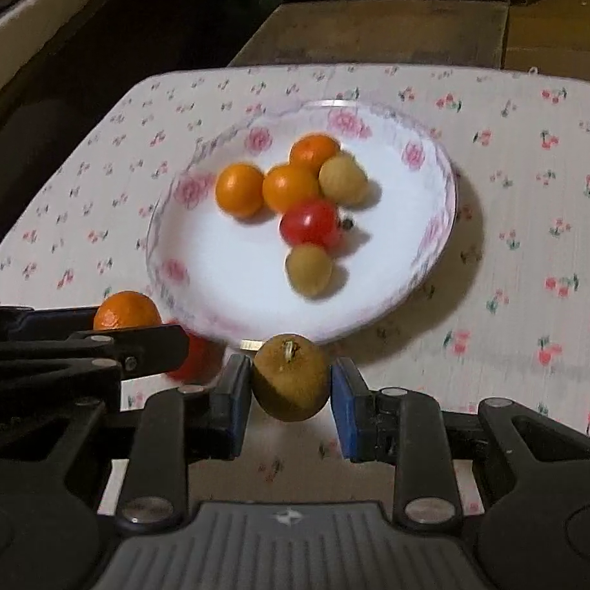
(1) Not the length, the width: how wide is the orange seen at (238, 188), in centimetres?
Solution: 3.1
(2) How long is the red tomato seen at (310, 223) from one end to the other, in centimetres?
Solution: 3.9
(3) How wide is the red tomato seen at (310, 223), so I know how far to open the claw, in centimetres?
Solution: 2.5
